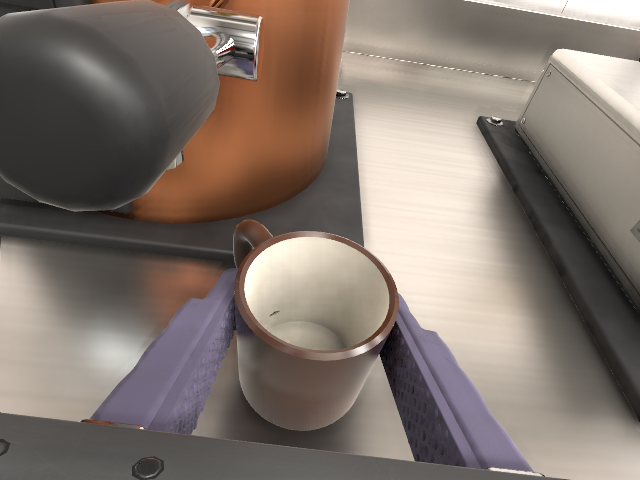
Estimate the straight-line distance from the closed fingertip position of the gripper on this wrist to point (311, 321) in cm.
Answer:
2.8

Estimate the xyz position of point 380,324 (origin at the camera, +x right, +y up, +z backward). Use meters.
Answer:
(0.026, -0.036, -0.172)

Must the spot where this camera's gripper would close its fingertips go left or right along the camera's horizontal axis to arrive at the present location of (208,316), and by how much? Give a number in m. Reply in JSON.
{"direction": "left", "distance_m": 0.035}

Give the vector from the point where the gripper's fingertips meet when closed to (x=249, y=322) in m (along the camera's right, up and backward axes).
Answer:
(-0.021, 0.001, 0.058)

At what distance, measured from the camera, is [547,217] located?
0.36 m

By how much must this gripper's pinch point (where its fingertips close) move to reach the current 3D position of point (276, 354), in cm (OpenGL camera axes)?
(-1.1, -1.0, 6.1)

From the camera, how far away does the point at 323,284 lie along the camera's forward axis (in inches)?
8.19

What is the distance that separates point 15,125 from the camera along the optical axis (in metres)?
0.05

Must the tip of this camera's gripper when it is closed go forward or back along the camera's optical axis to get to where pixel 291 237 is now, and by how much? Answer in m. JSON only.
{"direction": "back", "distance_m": 0.021}

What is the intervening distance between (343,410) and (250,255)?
0.09 m

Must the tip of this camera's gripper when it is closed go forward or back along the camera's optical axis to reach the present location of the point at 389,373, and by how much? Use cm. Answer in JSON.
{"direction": "back", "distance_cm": 4.2}

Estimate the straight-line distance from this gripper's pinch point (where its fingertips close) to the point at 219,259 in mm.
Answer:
99

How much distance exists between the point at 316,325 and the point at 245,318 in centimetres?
8.6

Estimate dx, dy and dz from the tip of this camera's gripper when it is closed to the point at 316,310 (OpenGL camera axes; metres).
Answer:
(0.003, -0.008, -0.016)

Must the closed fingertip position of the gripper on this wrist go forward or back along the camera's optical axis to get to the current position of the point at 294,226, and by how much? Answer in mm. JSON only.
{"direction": "forward", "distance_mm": 96}

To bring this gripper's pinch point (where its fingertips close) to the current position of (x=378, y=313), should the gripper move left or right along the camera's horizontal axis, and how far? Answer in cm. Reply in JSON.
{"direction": "right", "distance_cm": 3.1}

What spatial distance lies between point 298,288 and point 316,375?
67mm

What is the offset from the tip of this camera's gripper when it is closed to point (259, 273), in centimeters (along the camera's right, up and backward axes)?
(-2.3, 1.6, 2.3)

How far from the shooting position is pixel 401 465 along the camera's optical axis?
0.07 metres

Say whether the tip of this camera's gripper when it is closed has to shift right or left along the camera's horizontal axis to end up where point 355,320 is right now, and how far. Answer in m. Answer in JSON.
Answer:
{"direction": "right", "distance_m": 0.023}
